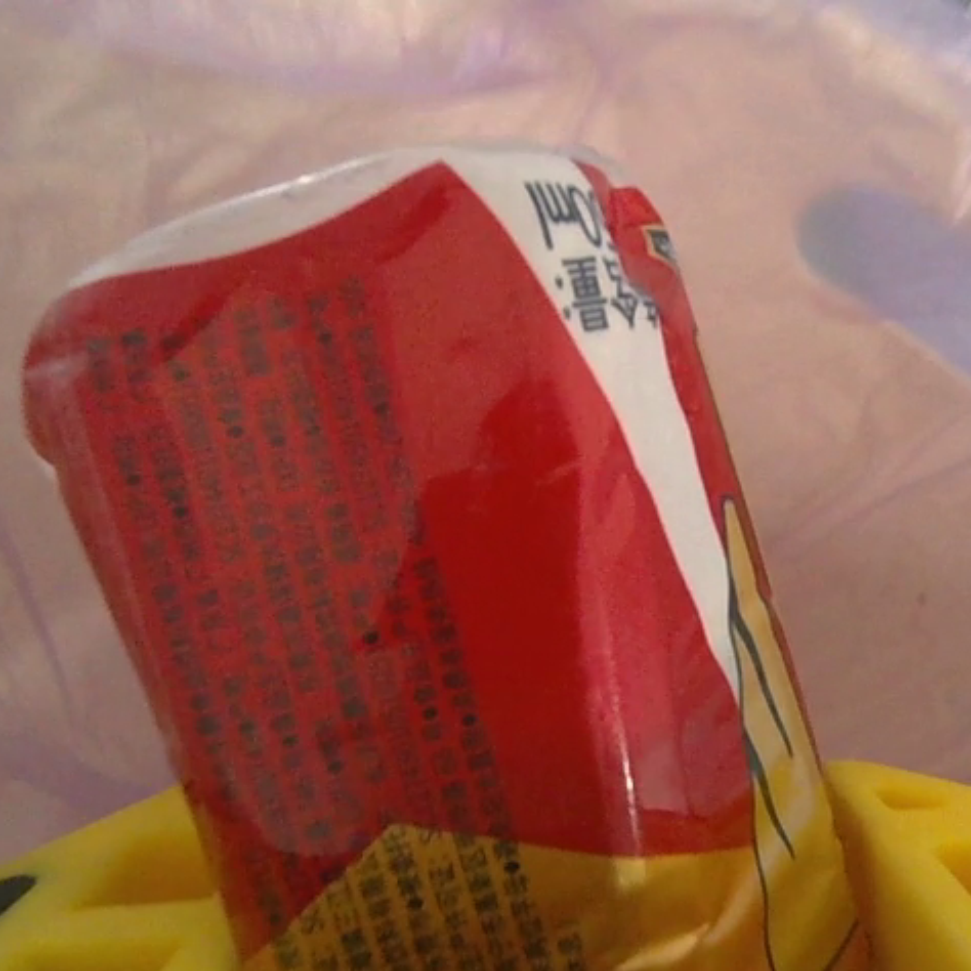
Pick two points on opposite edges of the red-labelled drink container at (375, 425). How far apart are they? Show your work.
Physical span ≈ 4.6 cm
Opposite edges: (152, 700), (751, 530)
Span in pixels = √((751 - 152)² + (700 - 530)²) = 623 px
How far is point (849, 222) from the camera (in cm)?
16.5
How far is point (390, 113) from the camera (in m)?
0.149
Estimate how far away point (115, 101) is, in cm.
12.4
